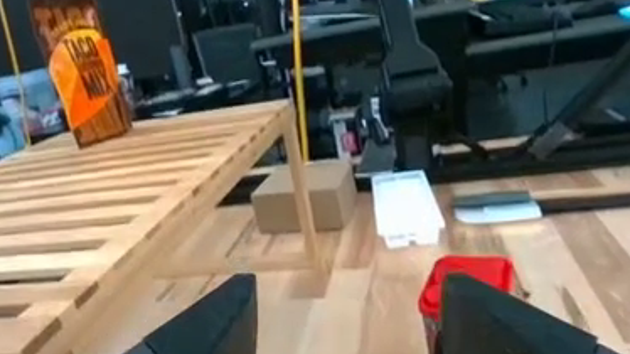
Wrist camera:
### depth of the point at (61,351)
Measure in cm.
16.5 centimetres.

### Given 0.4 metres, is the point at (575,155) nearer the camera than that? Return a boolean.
False

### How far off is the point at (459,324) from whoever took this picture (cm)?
9.9 centimetres.

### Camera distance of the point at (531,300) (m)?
0.435 metres.

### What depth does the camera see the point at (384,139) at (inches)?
34.8 inches.

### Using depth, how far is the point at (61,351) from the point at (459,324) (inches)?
5.1 inches.

